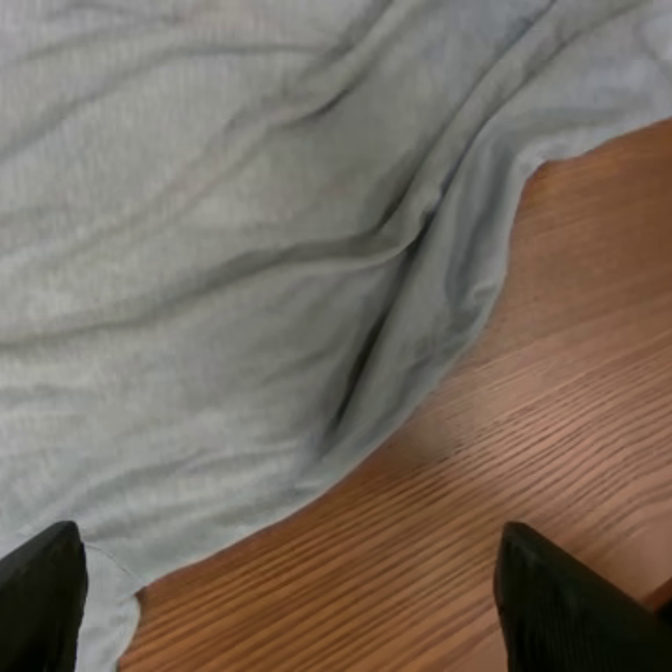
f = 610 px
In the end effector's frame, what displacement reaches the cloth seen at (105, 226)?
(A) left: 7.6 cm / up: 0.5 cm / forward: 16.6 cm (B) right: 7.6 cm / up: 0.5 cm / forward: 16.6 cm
A
